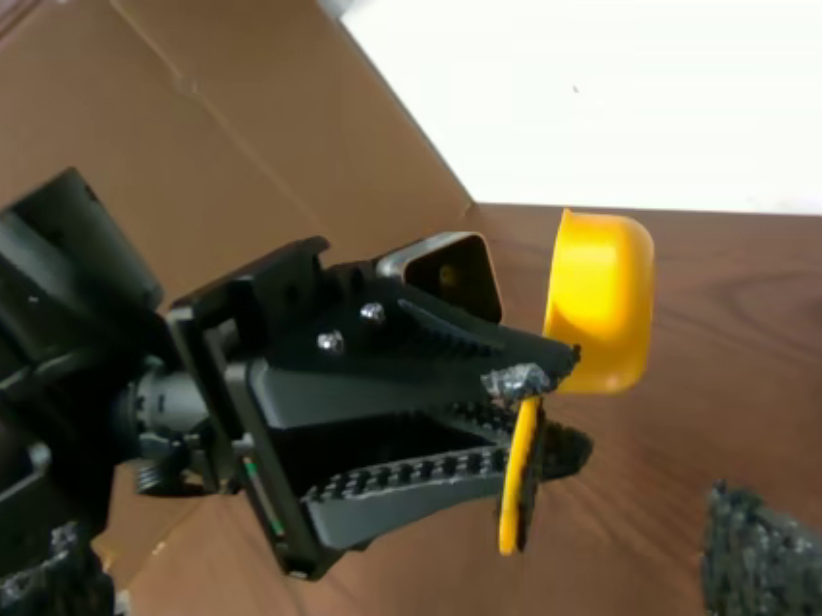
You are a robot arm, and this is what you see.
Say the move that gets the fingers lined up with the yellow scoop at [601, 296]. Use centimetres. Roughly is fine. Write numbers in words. right: six centimetres and up: one centimetre
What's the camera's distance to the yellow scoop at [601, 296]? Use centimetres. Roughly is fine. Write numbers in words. eighteen centimetres
